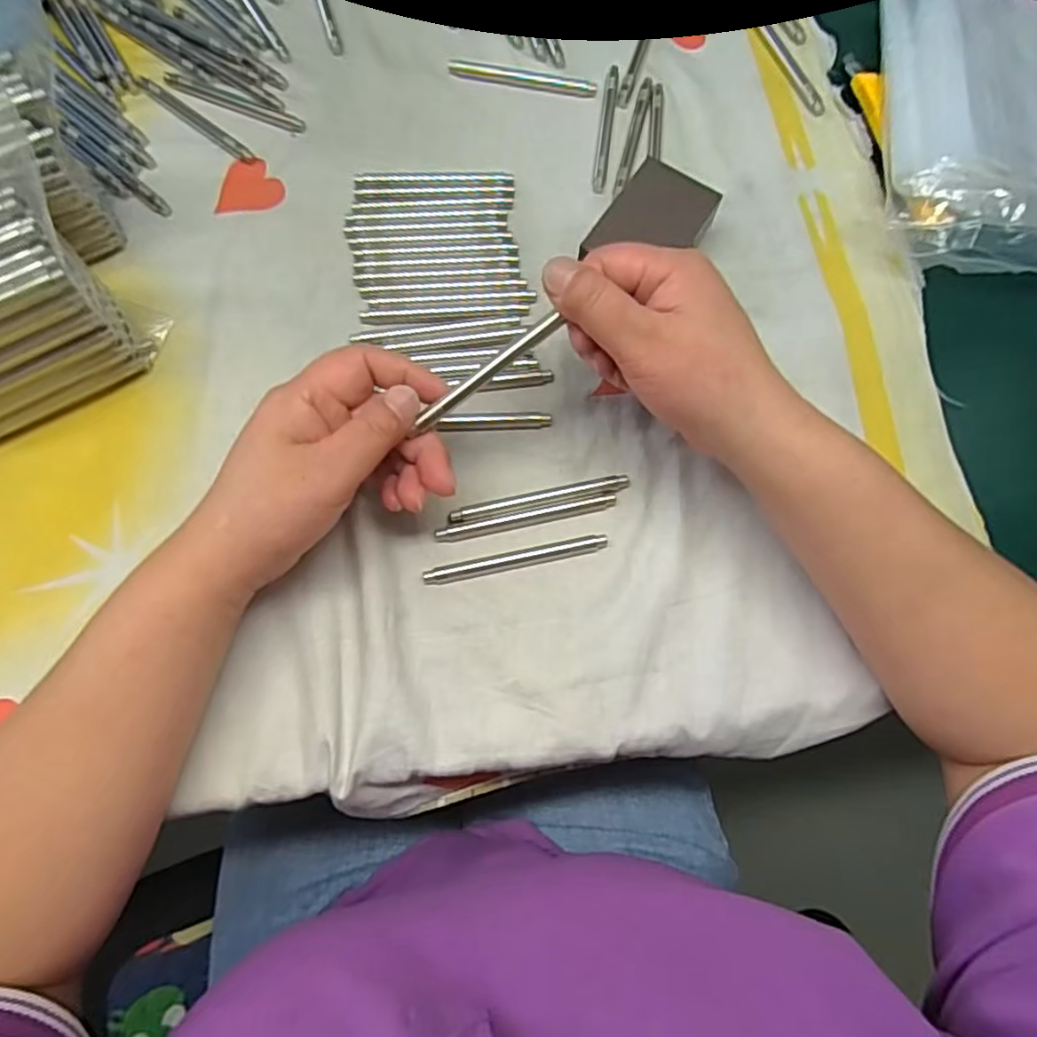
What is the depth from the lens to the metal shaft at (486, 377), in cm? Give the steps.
Opposite edges: (413, 431), (561, 315)
Real size across the line of sight: about 8.2 cm
Apparent size = sqrt((561 - 413)^2 + (431 - 315)^2) = 188 px
Focal length: about 670 px
Depth = focal length * real size / apparent size = 670 * 8.2 / 188 = 29.2 cm
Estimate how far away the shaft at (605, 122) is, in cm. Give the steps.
Opposite edges: (614, 65), (597, 194)
Real size across the line of sight: about 8.0 cm
Apparent size = sqrt((614 - 597)^2 + (194 - 65)^2) = 130 px
Depth = focal length * real size / apparent size = 670 * 8.0 / 130 = 41.2 cm
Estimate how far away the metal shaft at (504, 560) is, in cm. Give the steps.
Opposite edges: (422, 579), (607, 541)
Real size across the line of sight: about 9.6 cm
Apparent size = sqrt((607 - 422)^2 + (579 - 541)^2) = 189 px
Depth = focal length * real size / apparent size = 670 * 9.6 / 189 = 34.0 cm
